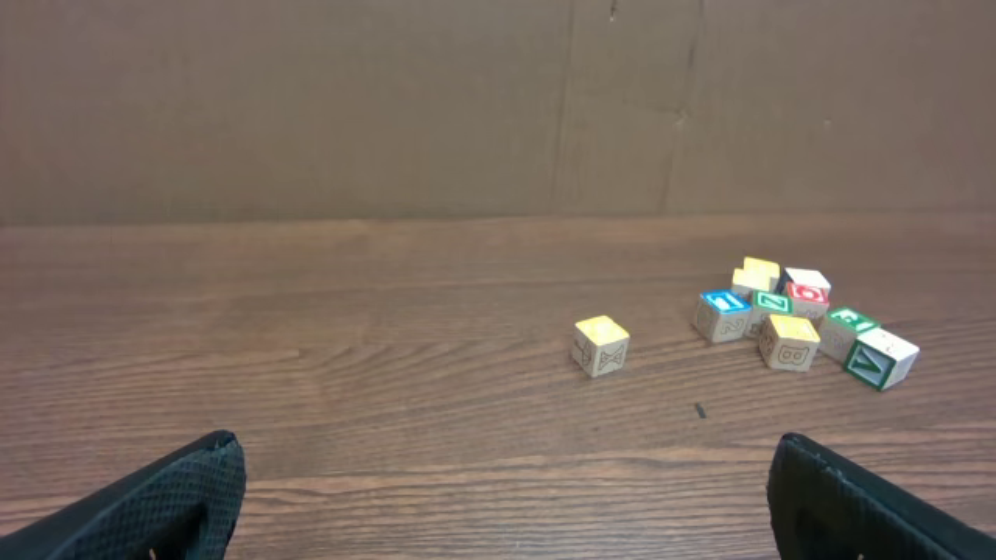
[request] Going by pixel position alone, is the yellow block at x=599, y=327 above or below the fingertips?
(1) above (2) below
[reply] 1
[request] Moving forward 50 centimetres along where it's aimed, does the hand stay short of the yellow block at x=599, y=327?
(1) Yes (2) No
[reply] 2
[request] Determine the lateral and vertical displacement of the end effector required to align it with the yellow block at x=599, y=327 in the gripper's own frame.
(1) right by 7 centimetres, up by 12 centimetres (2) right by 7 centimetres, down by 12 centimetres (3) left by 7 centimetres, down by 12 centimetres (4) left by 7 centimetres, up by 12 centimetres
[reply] 2
